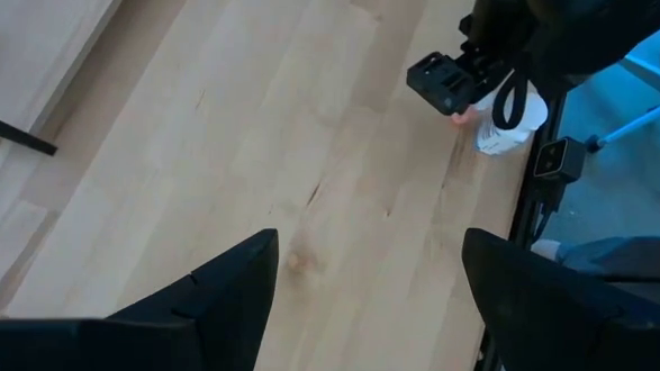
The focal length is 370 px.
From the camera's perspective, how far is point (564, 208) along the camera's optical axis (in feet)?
4.430

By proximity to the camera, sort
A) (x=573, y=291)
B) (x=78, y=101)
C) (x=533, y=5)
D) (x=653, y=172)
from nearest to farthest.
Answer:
1. (x=573, y=291)
2. (x=533, y=5)
3. (x=78, y=101)
4. (x=653, y=172)

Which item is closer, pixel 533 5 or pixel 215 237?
pixel 533 5

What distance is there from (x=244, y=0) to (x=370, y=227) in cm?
32.9

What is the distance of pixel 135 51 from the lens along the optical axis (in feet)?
1.431

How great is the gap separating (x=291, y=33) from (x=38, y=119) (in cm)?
29.1

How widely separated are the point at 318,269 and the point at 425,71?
0.232 meters

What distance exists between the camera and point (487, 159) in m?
0.454

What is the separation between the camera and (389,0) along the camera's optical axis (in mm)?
489

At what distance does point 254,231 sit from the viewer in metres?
0.405

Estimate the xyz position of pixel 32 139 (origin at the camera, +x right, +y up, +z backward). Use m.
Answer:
(-0.297, 0.045, -0.364)

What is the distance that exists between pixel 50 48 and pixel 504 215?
538 mm

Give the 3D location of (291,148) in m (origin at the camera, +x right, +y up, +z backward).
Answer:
(-0.045, 0.043, -0.430)

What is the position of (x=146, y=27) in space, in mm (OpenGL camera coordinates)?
(-223, 193, -444)

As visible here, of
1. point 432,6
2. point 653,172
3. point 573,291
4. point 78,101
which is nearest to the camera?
point 573,291

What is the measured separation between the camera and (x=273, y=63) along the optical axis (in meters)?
0.451

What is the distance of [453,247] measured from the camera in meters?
0.425

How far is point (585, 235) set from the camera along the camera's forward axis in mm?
1331

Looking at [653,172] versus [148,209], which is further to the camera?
[653,172]

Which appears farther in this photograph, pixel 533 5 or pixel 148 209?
pixel 148 209

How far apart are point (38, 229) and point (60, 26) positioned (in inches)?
8.48

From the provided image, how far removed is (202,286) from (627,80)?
6.493ft

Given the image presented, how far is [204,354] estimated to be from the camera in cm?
6.3
